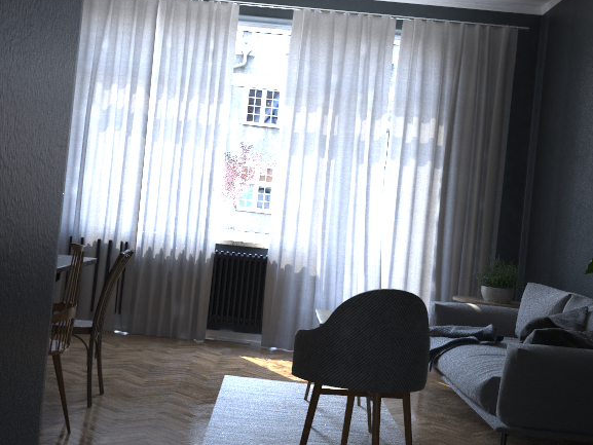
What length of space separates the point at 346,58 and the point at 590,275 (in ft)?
8.80

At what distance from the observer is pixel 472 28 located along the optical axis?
7445 mm

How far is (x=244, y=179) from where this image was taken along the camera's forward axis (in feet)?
24.8

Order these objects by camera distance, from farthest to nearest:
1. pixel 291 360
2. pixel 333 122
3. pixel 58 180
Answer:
pixel 333 122 > pixel 291 360 > pixel 58 180

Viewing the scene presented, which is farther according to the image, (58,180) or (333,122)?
(333,122)

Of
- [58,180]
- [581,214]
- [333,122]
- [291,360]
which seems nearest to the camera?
[58,180]

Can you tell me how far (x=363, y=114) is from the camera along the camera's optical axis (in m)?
7.37

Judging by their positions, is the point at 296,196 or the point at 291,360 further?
the point at 296,196

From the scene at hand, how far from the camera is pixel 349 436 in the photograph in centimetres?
465

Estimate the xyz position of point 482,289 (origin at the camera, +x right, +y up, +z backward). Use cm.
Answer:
(134, -48, -668)

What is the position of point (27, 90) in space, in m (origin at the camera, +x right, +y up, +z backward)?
(-0.50, 0.24, -1.65)

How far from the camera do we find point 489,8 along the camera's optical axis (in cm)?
761

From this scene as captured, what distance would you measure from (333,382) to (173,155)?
3.79 metres

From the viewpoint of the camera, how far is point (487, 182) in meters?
7.42

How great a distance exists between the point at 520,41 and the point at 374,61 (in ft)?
4.08

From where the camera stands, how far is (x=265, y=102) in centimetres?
780

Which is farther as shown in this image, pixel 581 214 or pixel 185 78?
pixel 185 78

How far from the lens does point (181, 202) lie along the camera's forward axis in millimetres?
7369

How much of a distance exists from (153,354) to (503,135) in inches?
130

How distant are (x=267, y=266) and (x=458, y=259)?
5.04 feet

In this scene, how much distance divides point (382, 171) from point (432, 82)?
2.70ft

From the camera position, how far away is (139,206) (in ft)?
24.2

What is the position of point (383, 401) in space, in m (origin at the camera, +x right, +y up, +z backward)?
(0.54, -1.10, -5.70)
